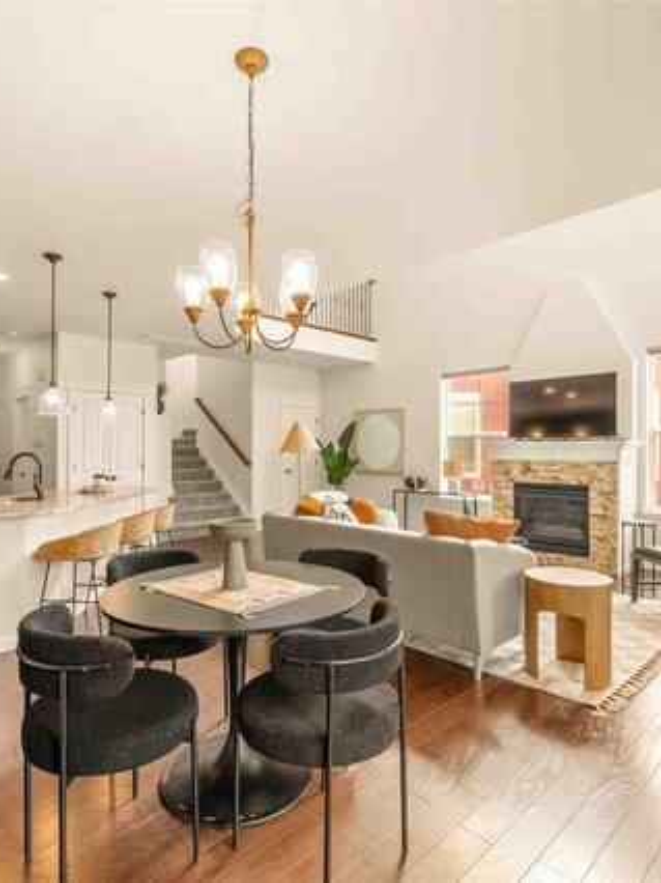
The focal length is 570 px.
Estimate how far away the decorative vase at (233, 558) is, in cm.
226.4
